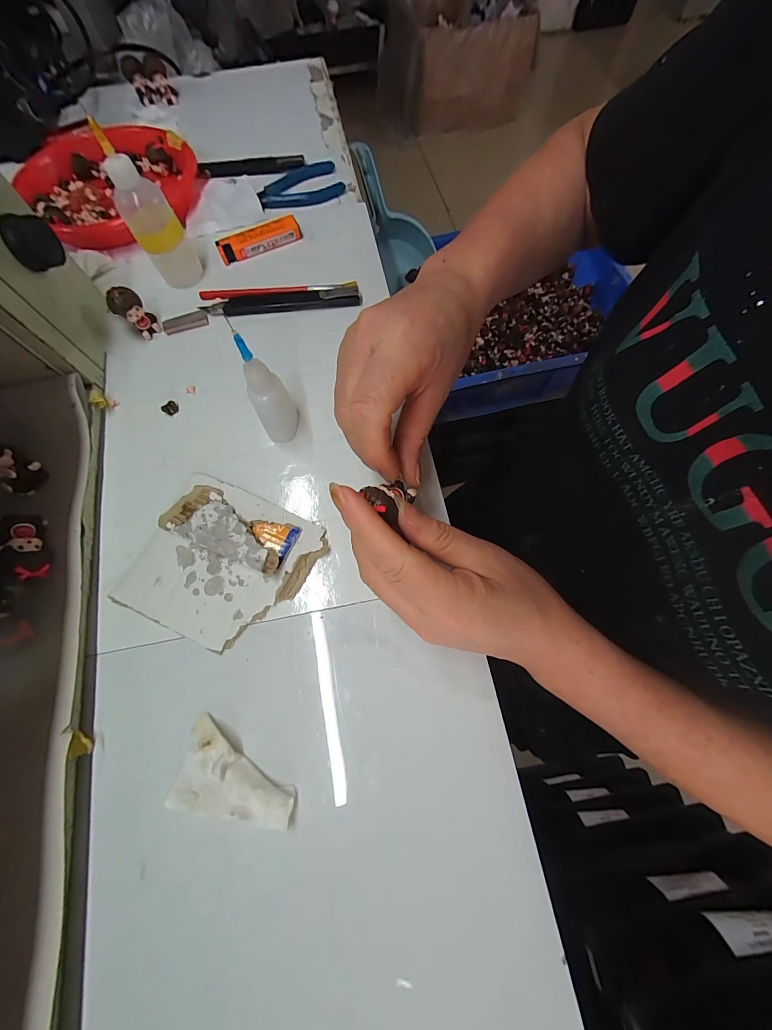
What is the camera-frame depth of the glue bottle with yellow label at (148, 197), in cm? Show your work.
Edge pixels: (88, 118), (193, 286)
Physical size parallel to the image plane ≈ 16.7 cm
Apparent size = √((193 - 88)² + (286 - 118)²) = 198 px
Focal length ≈ 360 px
Distance = focal length × physical size / apparent size = 360 × 16.7 / 198 = 30.4 cm
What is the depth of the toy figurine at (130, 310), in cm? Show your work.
Edge pixels: (109, 288), (155, 334)
Physical size parallel to the image plane ≈ 5.6 cm
Apparent size = √((155 - 109)² + (334 - 288)²) = 65 px
Distance = focal length × physical size / apparent size = 360 × 5.6 / 65 = 31.0 cm
